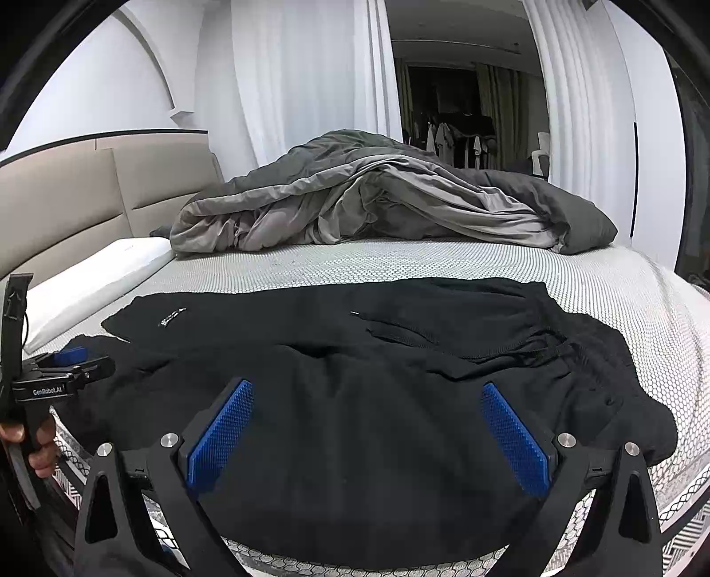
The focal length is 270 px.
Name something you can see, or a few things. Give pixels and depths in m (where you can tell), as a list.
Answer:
- waistband (592, 341): 0.222 m
- beige padded headboard (88, 191)

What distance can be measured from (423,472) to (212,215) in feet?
3.211

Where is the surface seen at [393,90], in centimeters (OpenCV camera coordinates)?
(21.8, -153.9, 150.4)

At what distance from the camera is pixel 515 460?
0.244ft

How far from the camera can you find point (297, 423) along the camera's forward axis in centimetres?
19.1

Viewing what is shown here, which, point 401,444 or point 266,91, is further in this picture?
point 266,91

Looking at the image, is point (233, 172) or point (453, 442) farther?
point (233, 172)

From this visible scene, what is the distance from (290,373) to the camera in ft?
0.793

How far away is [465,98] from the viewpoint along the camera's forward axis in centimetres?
318.8

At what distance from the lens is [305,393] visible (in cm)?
22.0

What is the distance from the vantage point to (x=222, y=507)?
123 millimetres

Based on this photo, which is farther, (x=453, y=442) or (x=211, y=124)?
(x=211, y=124)

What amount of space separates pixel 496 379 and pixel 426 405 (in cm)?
8.2

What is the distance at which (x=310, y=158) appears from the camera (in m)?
0.771

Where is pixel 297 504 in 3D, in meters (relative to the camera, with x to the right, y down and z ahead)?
(-0.041, 0.123, 0.132)

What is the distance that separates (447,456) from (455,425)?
0.030 metres

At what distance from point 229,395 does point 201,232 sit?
986mm

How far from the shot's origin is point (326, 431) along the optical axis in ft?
0.599
